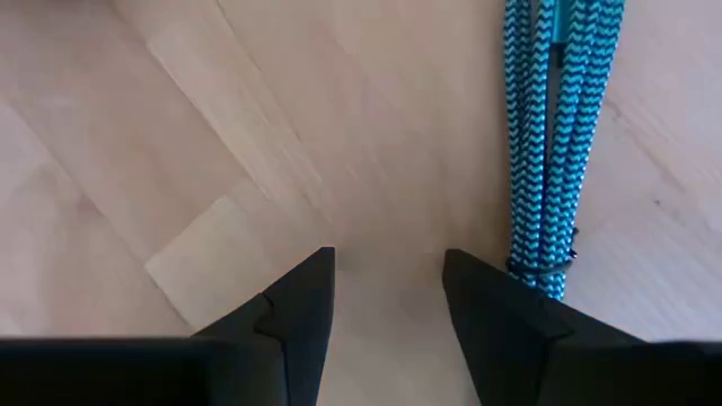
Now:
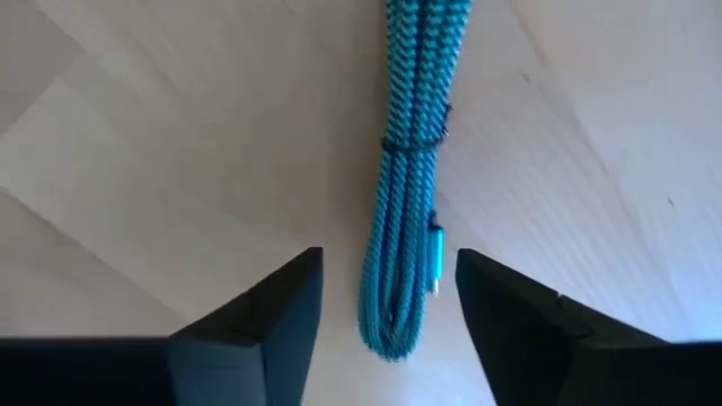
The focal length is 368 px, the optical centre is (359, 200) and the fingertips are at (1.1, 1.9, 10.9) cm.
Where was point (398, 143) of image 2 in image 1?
[525, 263]
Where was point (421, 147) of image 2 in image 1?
[550, 268]
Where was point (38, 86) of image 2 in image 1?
[208, 202]
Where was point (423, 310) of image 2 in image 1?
out of view
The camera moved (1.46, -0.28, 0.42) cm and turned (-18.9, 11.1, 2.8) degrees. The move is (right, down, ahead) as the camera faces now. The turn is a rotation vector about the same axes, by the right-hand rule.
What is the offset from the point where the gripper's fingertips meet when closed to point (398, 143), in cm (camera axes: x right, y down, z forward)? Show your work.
Same point in image 1: (525, 263)
Lens distortion: small
Corrected for the turn = (525, 263) rotated by (18.9, -11.1, -2.8) degrees = (445, 134)
Disparity in x = 445 - 398 = 47 px
Pixels from centre = 445 - 359 = 86 px
Depth = (focal length * move right - pixels from centre * move ahead) / disparity = (368 * 1.46 - 86 * 0.42) / 47 = (537.28 - 36.12) / 47 = 501.16 / 47 = 10.7 cm
Right of the camera = (x - centre x) * depth / focal length = (398 - 359) * 10.7 / 368 = 1.1 cm
Down from the camera = (y - centre y) * depth / focal length = (143 - 200) * 10.7 / 368 = -1.7 cm
From the fingertips = (right, down, depth) - fingertips = (1.1, -1.7, 10.7) - (1.1, 1.9, 10.9) = (0.0, -3.6, -0.2) cm
Would the fingertips close on that exact spot? no
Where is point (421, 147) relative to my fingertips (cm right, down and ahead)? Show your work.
Same point in image 1: (550, 268)
Lens distortion: small
Corrected for the turn = (550, 268) rotated by (18.9, -11.1, -2.8) degrees = (466, 138)
Disparity in x = 466 - 421 = 45 px
Pixels from centre = 466 - 359 = 107 px
Depth = (focal length * move right - pixels from centre * move ahead) / disparity = (368 * 1.46 - 107 * 0.42) / 45 = (537.28 - 44.94) / 45 = 492.34 / 45 = 10.9 cm
Right of the camera = (x - centre x) * depth / focal length = (421 - 359) * 10.9 / 368 = 1.8 cm
Down from the camera = (y - centre y) * depth / focal length = (147 - 200) * 10.9 / 368 = -1.6 cm
From the fingertips = (right, down, depth) - fingertips = (1.8, -1.6, 10.9) - (1.1, 1.9, 10.9) = (0.7, -3.5, 0.0) cm
Would the fingertips close on that exact spot? no
